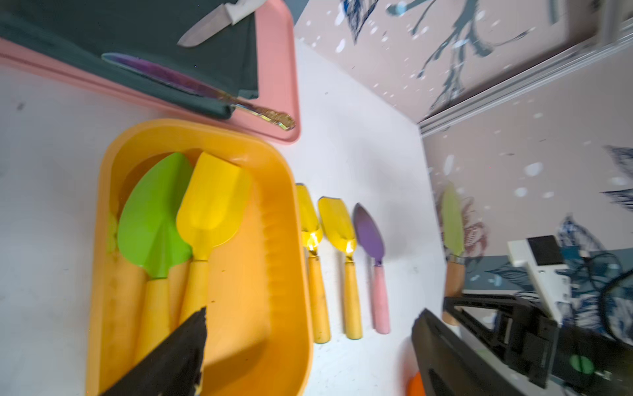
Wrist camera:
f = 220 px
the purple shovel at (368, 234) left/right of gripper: right
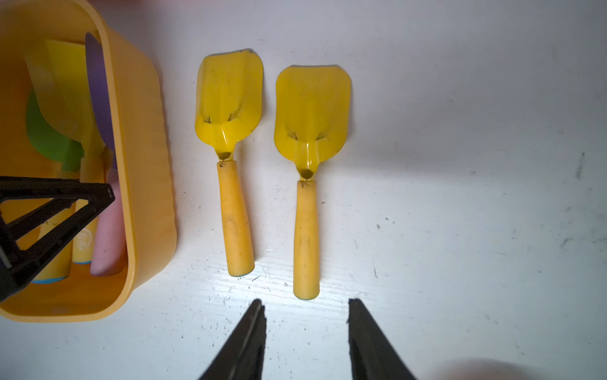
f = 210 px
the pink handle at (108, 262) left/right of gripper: left
